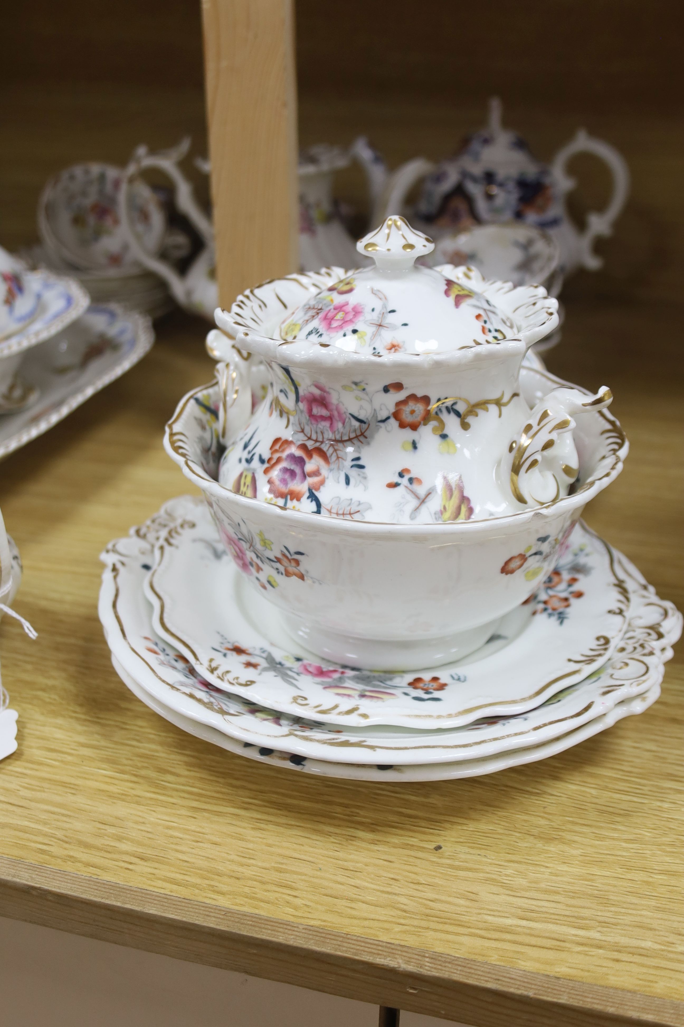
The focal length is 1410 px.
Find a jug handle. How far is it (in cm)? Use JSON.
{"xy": [180, 200], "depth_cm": 85.2}
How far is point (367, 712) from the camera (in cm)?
48.4
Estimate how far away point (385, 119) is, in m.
0.943
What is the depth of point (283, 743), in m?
0.467
